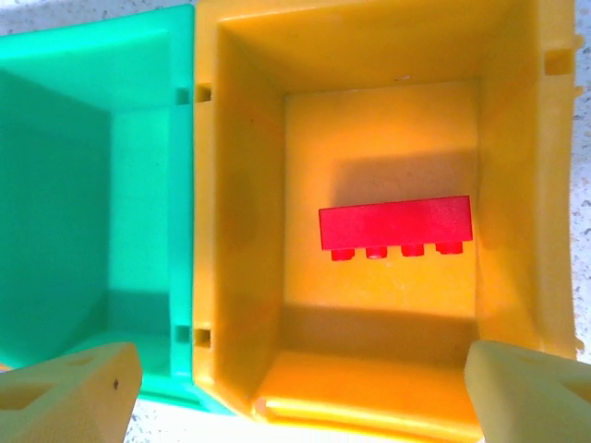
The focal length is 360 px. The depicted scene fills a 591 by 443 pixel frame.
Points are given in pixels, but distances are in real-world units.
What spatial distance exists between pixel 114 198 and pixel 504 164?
22.1 centimetres

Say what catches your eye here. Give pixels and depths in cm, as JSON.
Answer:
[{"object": "green bin", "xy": [92, 166], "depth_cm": 22.1}, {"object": "red brick", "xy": [395, 224], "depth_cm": 15.8}]

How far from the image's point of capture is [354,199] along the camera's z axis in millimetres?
192

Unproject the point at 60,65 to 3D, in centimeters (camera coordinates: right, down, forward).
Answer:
(-11.0, -7.4, 16.6)

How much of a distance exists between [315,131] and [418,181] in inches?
2.41

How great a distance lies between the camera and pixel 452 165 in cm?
17.9

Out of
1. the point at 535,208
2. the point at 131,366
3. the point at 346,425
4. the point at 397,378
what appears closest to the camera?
the point at 131,366

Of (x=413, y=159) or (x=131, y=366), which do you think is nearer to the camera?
(x=131, y=366)

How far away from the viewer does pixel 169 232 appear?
136 millimetres

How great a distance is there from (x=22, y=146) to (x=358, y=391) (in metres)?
0.202

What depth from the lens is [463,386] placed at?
0.164 m

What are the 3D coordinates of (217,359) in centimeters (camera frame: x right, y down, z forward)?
(-2.9, 4.9, 13.3)

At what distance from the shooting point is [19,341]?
0.180 meters

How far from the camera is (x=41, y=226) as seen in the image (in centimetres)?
19.0

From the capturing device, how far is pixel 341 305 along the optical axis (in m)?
0.195

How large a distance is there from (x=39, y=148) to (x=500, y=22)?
0.220 m

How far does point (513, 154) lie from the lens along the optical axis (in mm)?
127

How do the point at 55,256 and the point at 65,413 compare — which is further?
the point at 55,256
